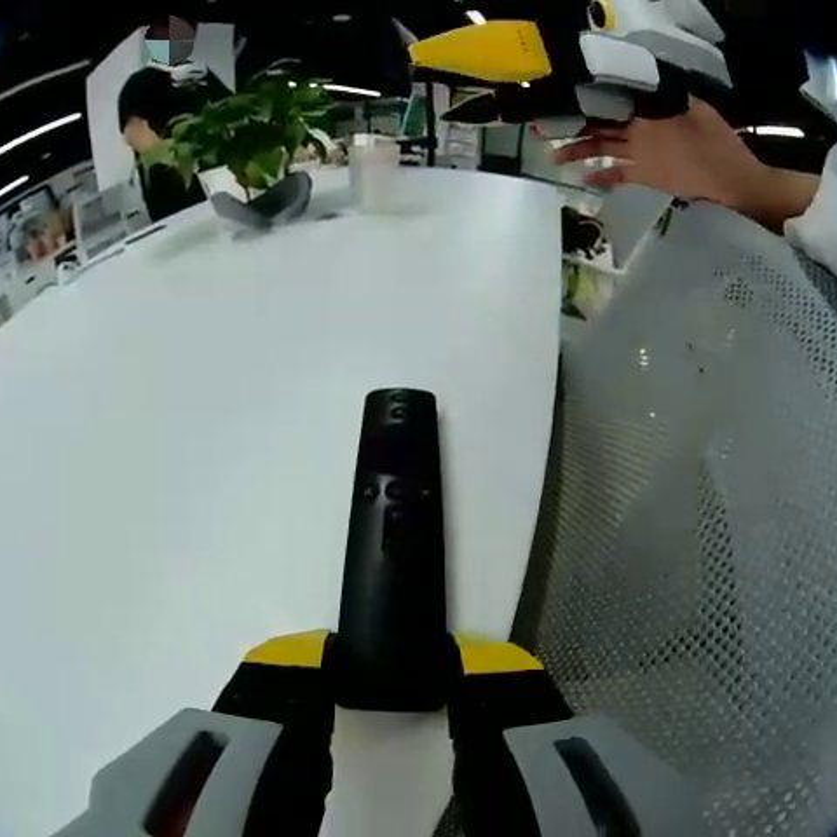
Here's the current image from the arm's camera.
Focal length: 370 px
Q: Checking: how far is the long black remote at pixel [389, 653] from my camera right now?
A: 0.097m
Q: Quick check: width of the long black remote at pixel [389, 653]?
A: 0.034m
